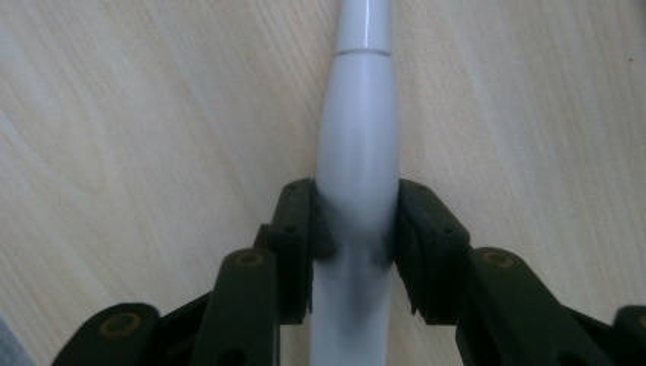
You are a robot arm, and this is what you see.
Estimate, in the real 3D scene, the distance from the white toothbrush handle at x=358, y=144 to the pale wood bench at x=151, y=115. Give it in centimeters. Number only.
7.5
If I drew a straight line from point x=93, y=125 to point x=87, y=287, how long would it be? Give it in centimeters. Number only.
6.3
How far does the camera sit from the pale wood bench at x=151, y=115? Give it in centimeters. Number only.
11.1
how far is point x=325, y=253 from point x=581, y=247 in real life
Give it in centimeters. Number only.
9.3
